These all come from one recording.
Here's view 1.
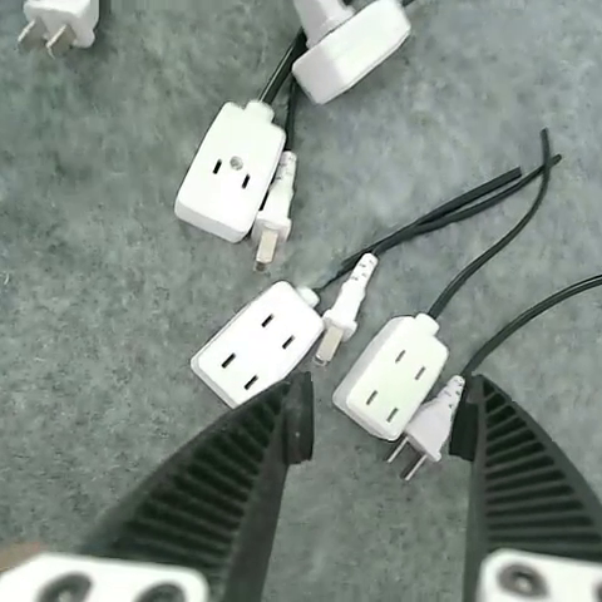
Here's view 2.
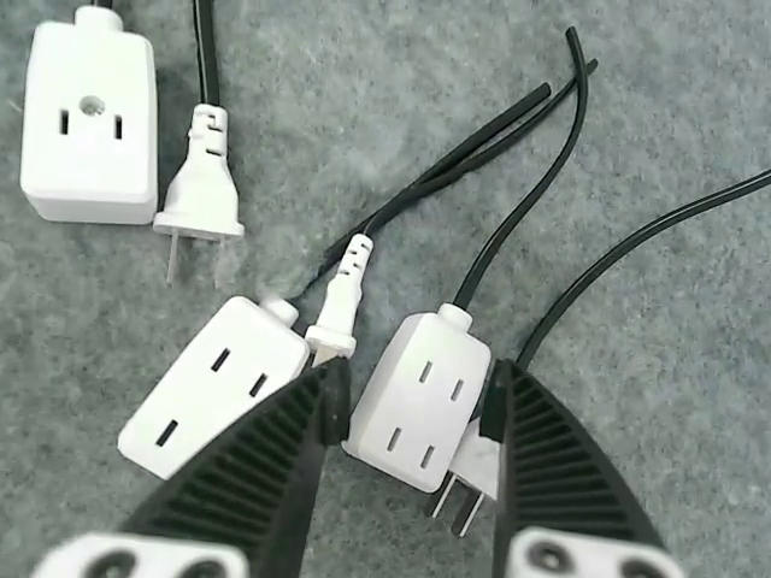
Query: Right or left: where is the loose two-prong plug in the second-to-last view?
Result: right
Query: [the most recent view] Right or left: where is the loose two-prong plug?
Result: left
